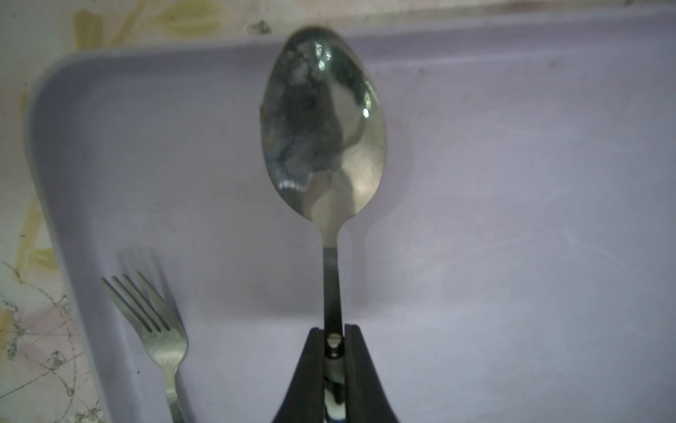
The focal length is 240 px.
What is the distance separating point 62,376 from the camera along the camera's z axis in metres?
0.132

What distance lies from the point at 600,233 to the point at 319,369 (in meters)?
0.132

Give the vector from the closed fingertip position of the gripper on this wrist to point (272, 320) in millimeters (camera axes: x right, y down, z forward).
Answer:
(-31, 3, 24)

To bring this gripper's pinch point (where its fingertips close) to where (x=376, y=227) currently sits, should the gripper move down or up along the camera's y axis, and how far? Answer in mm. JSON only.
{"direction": "up", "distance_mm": 42}

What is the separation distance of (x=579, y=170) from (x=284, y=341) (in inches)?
6.04

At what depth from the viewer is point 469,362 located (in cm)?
12.1

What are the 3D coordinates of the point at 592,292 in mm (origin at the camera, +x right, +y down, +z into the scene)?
(121, 38, 111)

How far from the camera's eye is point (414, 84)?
0.096m

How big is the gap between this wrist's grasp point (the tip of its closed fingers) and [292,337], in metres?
0.036

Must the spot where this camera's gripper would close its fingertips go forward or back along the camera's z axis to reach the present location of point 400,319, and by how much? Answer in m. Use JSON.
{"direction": "forward", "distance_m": 0.022}

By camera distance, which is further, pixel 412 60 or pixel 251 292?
pixel 251 292

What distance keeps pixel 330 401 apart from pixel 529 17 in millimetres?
167

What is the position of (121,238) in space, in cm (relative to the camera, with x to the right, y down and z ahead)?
(-10.2, 1.4, 11.3)

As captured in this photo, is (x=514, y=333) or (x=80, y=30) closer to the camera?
(x=80, y=30)

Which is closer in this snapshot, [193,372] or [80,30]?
[80,30]

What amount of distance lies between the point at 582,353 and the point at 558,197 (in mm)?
78

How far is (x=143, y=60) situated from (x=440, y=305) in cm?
16.6

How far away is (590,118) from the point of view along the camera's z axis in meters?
0.096

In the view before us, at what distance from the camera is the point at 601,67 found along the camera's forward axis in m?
0.092

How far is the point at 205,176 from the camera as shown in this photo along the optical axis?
106 mm

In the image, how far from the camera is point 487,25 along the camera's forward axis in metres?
0.091

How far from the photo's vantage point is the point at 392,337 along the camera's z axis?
0.119m

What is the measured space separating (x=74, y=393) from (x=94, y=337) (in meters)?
0.054

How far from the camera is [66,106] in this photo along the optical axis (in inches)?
4.02

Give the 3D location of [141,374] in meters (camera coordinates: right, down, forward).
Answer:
(-0.104, 0.084, 0.127)
